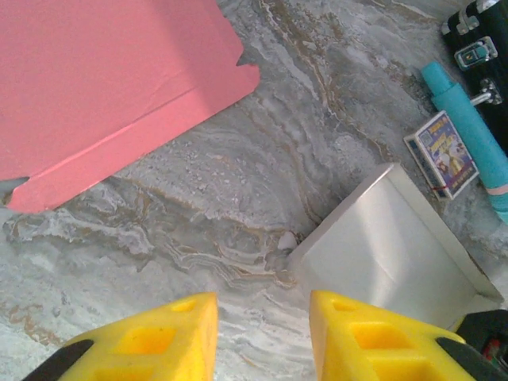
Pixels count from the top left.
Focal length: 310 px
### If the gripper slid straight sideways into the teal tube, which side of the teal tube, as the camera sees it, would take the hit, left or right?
left

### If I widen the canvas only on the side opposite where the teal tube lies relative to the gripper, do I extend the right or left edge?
left

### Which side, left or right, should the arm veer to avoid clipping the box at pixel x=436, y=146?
left

